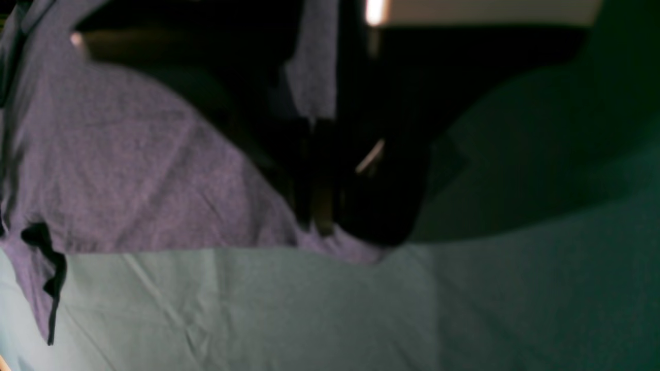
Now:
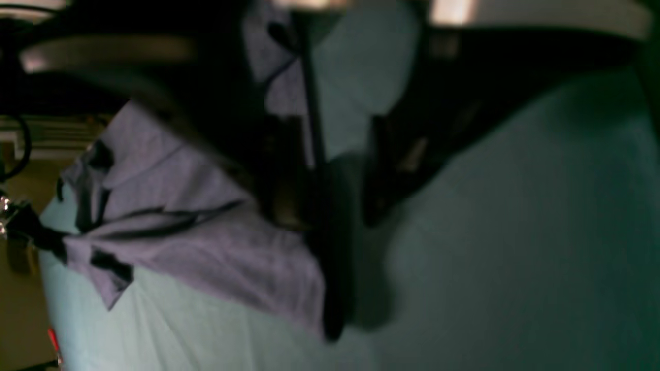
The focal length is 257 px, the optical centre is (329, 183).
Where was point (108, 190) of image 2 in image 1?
[26, 29]
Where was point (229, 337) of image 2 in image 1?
[181, 164]
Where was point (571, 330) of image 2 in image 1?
out of view
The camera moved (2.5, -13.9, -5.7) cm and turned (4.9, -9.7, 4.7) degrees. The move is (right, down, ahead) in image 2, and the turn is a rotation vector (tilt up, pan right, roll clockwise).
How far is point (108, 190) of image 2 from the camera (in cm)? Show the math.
Match in image 1: (26, 29)
Lens distortion: too large to triangulate
Estimated depth: about 43.5 cm
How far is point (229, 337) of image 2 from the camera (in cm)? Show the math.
Match in image 1: (181, 164)
Lens distortion: too large to triangulate
Estimated depth: about 27.0 cm
